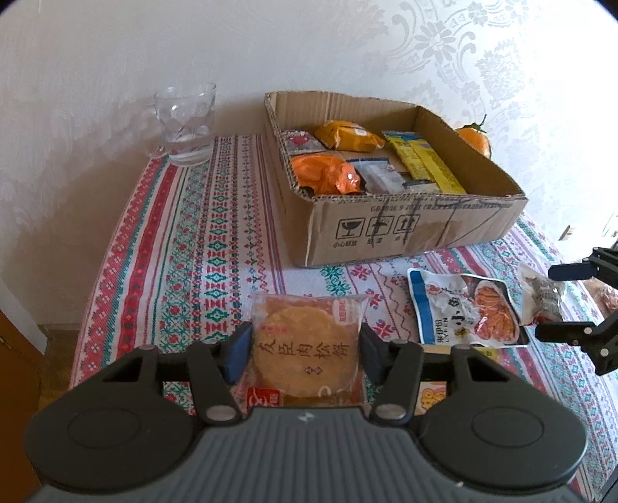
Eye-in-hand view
In terms of distance to the camera, which is greater: the blue-and-white fish snack bag at column 463, row 309 or the long yellow pack at column 421, row 162? -> the long yellow pack
Of the yellow-orange packet at column 347, row 135 and the orange pouch at column 328, row 178, which has the smaller depth? -> the orange pouch
Tell me how much more distant the surface at column 70, row 203 is than the patterned red-and-green tablecloth at column 185, row 247. -> 0.146 m
If you measured from the camera, would the surface at column 403, row 99 or the open brown cardboard box at column 409, row 232 be closer? -> the open brown cardboard box at column 409, row 232
Can you see whether the surface at column 282, row 149 or the surface at column 232, row 23 is farther from the camera? -> the surface at column 232, row 23
Identify whichever of the surface at column 465, row 86 and the surface at column 270, row 169 lies farther from the camera. -> the surface at column 465, row 86
distance the surface at column 270, row 169 and the surface at column 70, row 203 -> 0.383 m
Let me know whether the surface at column 296, row 115 is farther from the camera than 0.2 m. -> yep
